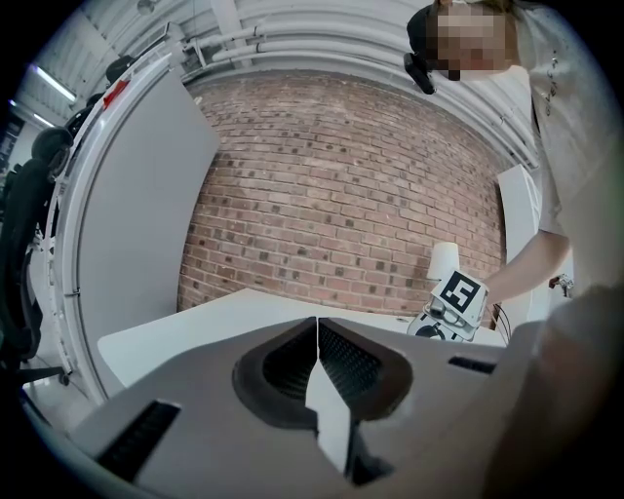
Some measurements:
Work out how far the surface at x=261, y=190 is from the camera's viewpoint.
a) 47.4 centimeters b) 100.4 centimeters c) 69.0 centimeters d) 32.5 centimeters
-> c
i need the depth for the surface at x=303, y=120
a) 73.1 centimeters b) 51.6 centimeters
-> a
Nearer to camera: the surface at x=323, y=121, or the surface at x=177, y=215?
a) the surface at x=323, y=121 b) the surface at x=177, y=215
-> b
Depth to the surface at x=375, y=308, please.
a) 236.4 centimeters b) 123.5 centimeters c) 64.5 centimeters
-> c
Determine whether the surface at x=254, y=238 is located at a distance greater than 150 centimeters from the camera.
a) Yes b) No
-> b
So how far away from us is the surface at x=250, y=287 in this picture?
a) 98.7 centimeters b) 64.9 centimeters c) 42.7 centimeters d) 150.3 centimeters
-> b
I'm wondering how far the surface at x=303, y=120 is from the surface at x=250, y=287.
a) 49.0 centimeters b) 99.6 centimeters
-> b
